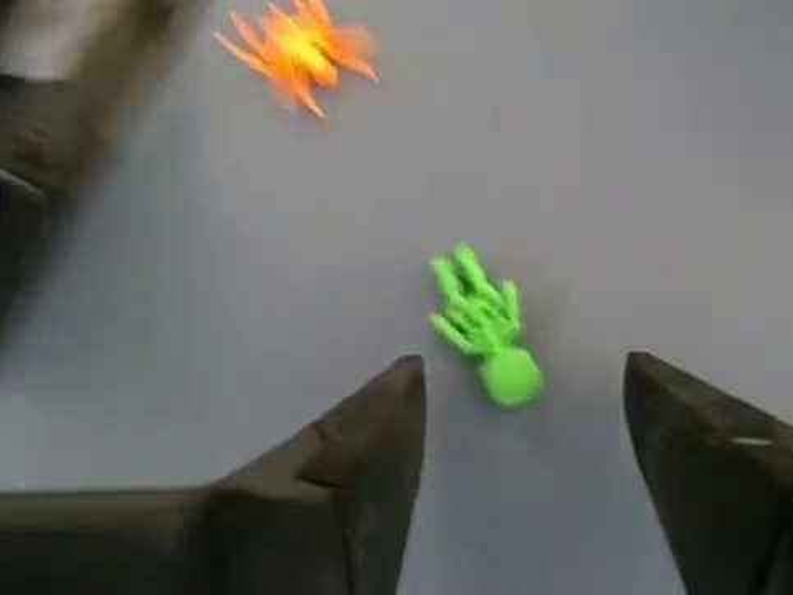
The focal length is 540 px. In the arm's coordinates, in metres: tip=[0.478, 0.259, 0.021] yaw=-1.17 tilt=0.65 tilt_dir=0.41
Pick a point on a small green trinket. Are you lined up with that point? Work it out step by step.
Small green trinket: pixel (483, 324)
Spot straight below the gripper: (522, 388)
Gap right in the picture ≈ -0.008 m
Gap up in the picture ≈ 0.014 m
Picture right, in the arm's axes = (cos(yaw), sin(yaw)) = (cos(-1.17), sin(-1.17)) = (0.390, -0.921)
Picture up, in the arm's axes = (-sin(yaw), cos(yaw)) = (0.921, 0.390)
Move = gap right · picture right + gap up · picture up = -0.008 · (0.390, -0.921) + 0.014 · (0.921, 0.390) = (0.010, 0.013) m
Goal = tip + move = (0.478, 0.259) + (0.010, 0.013) = (0.488, 0.272) m
Length of the move = √(0.010² + 0.013²) = 0.016 m
Lined up (within 0.02 m)? 0.016 < 0.02, so yes
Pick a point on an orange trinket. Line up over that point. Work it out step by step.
Orange trinket: pixel (301, 45)
Spot straight below the gripper: (522, 388)
Gap right in the picture ≈ -0.055 m
Gap up in the picture ≈ 0.086 m
Picture right, in the arm's axes = (cos(yaw), sin(yaw)) = (cos(-1.17), sin(-1.17)) = (0.390, -0.921)
Picture up, in the arm's axes = (-sin(yaw), cos(yaw)) = (0.921, 0.390)
Move = gap right · picture right + gap up · picture up = -0.055 · (0.390, -0.921) + 0.086 · (0.921, 0.390) = (0.058, 0.084) m
Goal = tip + move = (0.478, 0.259) + (0.058, 0.084) = (0.536, 0.343) m
Length of the move = √(0.058² + 0.084²) = 0.102 m
Lined up already (within 0.02 m)? 0.102 ≥ 0.02, so no
